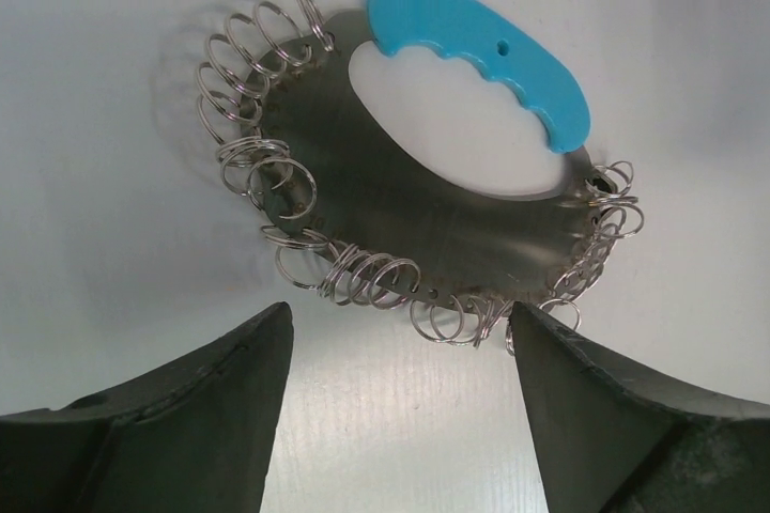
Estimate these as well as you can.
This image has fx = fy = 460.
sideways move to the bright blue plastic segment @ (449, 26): 1.9 centimetres right
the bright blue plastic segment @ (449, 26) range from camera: 18.2 centimetres
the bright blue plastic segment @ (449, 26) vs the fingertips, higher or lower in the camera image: higher
